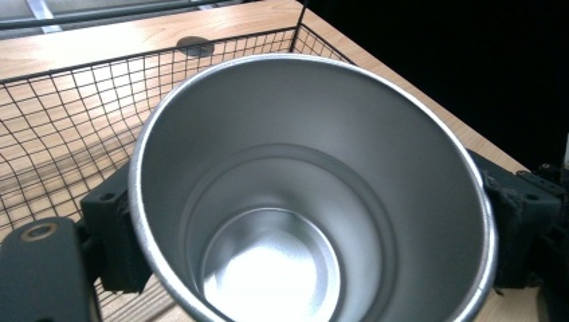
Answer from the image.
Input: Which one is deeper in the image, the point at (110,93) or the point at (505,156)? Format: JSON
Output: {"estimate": "point at (505,156)"}
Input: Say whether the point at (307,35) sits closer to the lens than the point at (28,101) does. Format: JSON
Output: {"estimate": false}
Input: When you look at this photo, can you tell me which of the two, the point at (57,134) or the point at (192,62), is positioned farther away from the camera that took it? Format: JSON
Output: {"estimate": "point at (192,62)"}
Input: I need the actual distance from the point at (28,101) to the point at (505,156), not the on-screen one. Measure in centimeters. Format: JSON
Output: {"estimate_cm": 55.1}
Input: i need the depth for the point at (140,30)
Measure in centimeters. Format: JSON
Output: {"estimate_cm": 38.7}
